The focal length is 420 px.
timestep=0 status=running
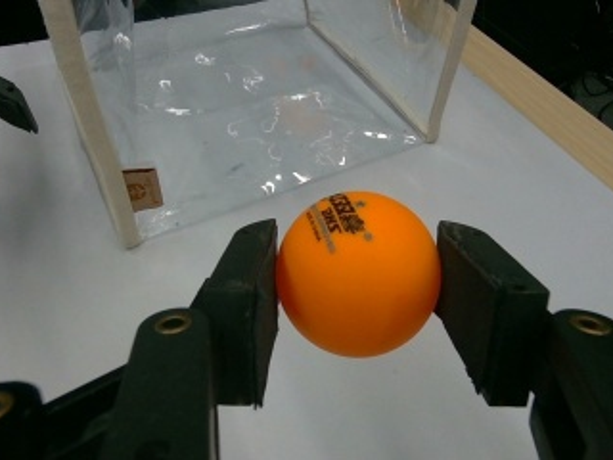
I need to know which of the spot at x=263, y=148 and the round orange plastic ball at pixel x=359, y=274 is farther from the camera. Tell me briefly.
That would be the spot at x=263, y=148.
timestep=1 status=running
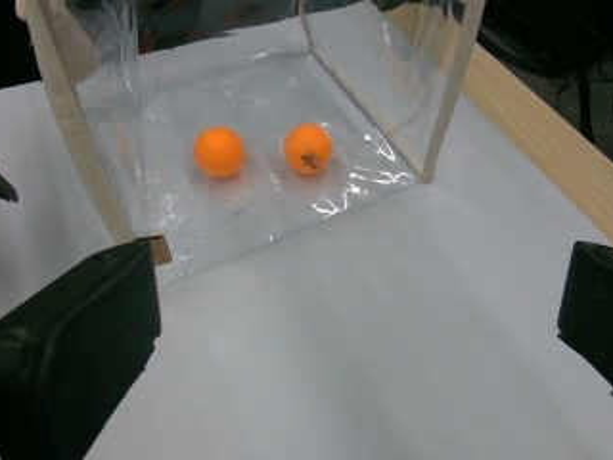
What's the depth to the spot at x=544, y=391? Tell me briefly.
I'd say 26 cm.
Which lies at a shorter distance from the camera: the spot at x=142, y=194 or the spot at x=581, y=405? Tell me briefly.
It looks like the spot at x=581, y=405 is nearer.
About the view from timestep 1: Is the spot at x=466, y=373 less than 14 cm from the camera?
No
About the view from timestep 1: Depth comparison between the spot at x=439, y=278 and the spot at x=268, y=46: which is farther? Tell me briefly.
It would be the spot at x=268, y=46.
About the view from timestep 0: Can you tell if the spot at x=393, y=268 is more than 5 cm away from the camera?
Yes
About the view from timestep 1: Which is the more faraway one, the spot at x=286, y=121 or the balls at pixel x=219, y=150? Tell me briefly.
It's the spot at x=286, y=121.
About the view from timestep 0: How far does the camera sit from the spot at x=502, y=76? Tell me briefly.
44 cm or so.
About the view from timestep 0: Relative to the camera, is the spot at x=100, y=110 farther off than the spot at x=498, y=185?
No
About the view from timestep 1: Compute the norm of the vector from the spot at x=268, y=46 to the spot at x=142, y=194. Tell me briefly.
It's about 22 cm.
